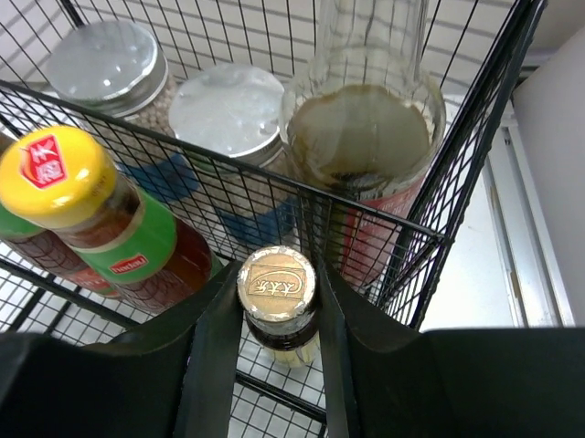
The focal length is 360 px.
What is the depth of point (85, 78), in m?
0.178
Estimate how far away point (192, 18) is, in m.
0.375
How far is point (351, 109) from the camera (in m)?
0.130
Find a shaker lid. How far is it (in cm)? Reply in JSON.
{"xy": [277, 276], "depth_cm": 12.1}
